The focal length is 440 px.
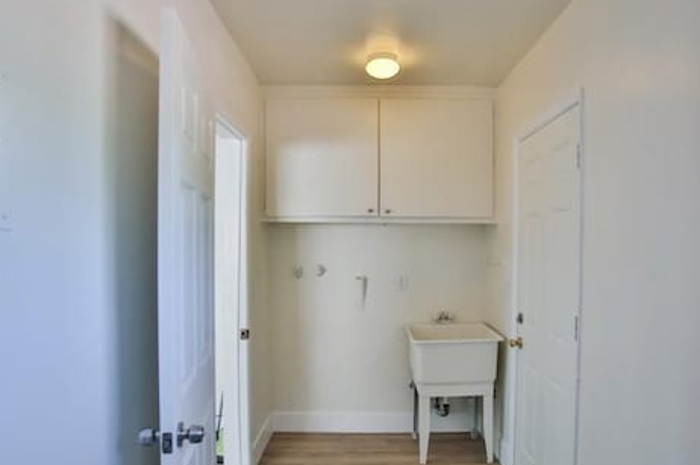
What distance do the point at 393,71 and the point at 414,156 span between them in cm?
64

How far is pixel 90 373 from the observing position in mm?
1108

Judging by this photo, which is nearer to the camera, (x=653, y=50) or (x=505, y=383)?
(x=653, y=50)

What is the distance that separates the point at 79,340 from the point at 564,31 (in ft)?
7.41

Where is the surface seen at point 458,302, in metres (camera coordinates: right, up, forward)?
(0.85, -0.55, 3.30)

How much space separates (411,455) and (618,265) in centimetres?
200

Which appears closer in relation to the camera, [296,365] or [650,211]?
[650,211]

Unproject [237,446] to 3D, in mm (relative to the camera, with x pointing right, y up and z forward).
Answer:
(-683, -1307, 2615)

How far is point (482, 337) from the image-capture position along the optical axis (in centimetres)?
309

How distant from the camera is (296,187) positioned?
3100 millimetres

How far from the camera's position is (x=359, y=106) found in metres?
3.12

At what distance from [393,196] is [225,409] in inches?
69.4

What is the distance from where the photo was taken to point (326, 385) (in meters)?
3.29

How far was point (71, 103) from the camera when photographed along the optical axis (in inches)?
43.0

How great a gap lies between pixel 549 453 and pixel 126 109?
92.3 inches

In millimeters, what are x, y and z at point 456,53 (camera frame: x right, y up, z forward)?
(623, 1021, 2563)

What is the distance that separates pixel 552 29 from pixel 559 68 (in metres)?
0.24

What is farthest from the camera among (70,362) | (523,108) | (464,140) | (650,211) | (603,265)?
(464,140)

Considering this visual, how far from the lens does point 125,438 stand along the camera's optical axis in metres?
1.26

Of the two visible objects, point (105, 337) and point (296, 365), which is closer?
point (105, 337)

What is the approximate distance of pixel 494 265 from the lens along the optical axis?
3.05 m

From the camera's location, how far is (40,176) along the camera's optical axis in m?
0.98

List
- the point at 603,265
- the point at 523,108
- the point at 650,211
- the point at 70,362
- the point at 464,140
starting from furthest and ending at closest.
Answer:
1. the point at 464,140
2. the point at 523,108
3. the point at 603,265
4. the point at 650,211
5. the point at 70,362
